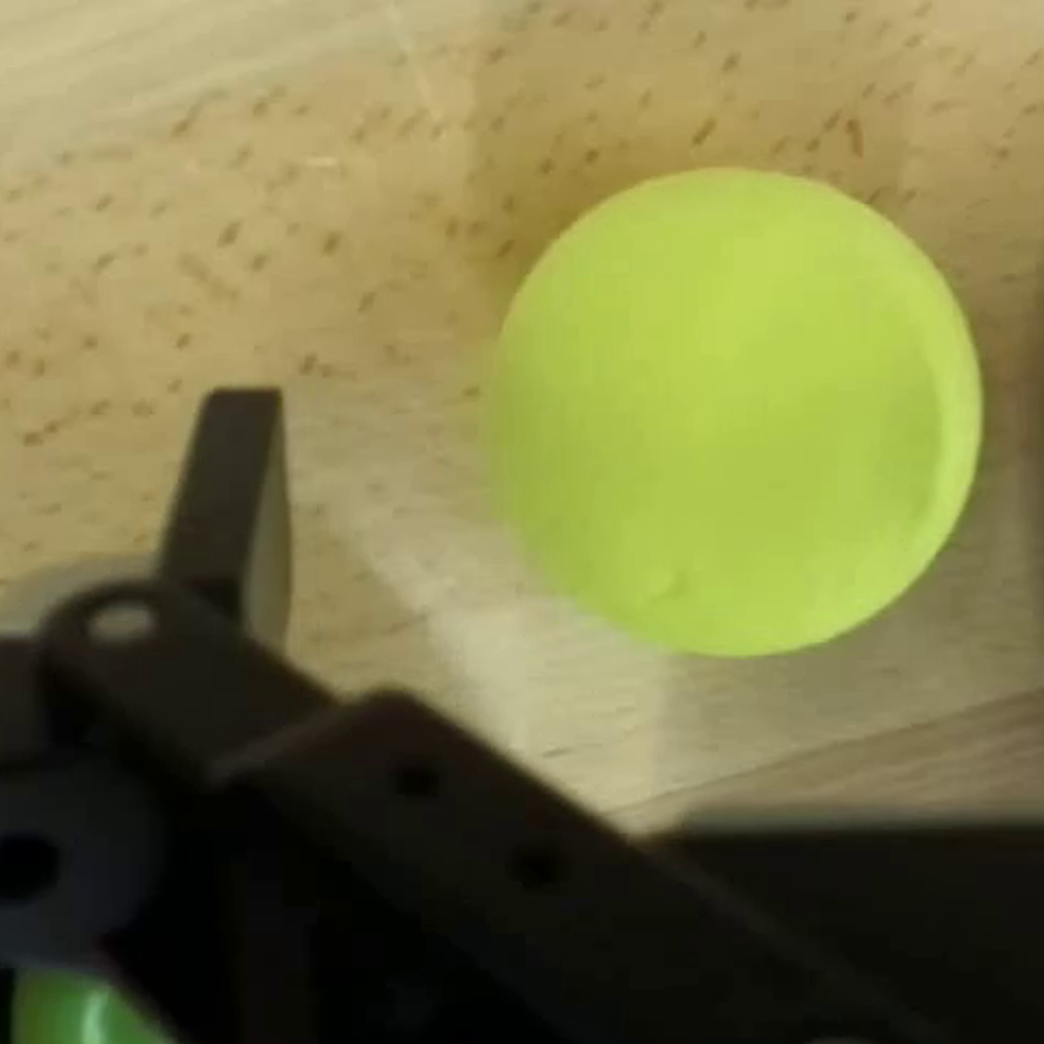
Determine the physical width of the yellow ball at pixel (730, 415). 5.7 centimetres
